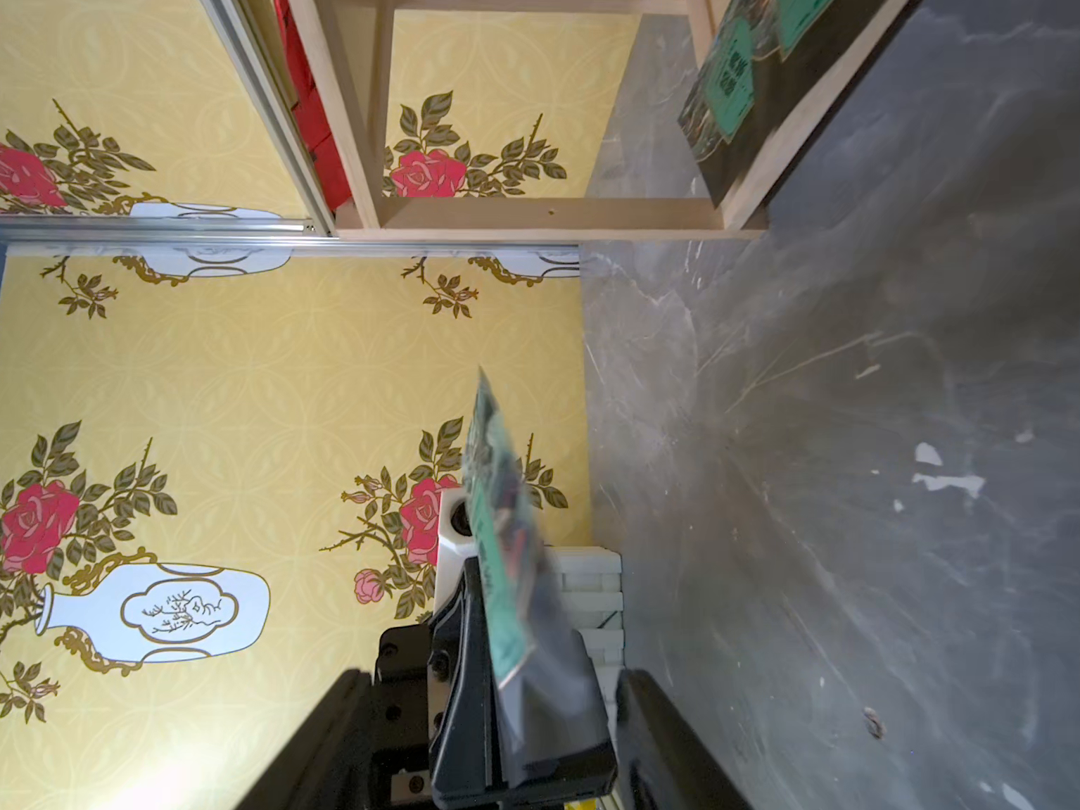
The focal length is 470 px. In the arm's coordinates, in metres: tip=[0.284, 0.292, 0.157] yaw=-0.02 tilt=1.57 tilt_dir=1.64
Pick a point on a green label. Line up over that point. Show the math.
Green label: pixel (731, 62)
Spot straight below the gripper: right of the picture
Gap right in the picture: about 0.115 m, ignoring height (the point only appears left of the landing spot because of the viewpoint)
Gap up in the picture: about 0.235 m
Picture right, in the arm's axes = (cos(yaw), sin(yaw)) = (cos(-0.02), sin(-0.02)) = (1.000, -0.020)
Picture up, in the arm's axes = (-sin(yaw), cos(yaw)) = (0.020, 1.000)
Move = gap right * picture right + gap up * picture up = 0.115 * (1.000, -0.020) + 0.235 * (0.020, 1.000) = (0.120, 0.233) m
Goal = tip + move = (0.284, 0.292) + (0.120, 0.233) = (0.404, 0.525) m
Length of the move = sqrt(0.120^2 + 0.233^2) = 0.262 m
Already lined up (within 0.02 m)? 0.262 >= 0.02, so no
